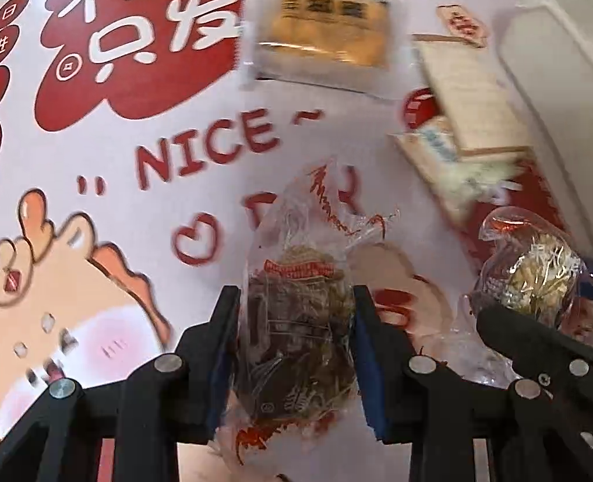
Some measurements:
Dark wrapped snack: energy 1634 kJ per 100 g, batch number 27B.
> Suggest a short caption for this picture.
Gripper around a wrapped snack on a cartoon-printed surface
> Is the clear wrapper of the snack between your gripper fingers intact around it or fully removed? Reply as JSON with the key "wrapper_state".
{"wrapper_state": "intact"}
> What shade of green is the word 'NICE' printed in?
It's not green; it's red.
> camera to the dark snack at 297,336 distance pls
9.3 cm.
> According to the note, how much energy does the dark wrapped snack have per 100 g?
1634 kJ
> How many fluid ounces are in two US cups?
16 fluid ounces
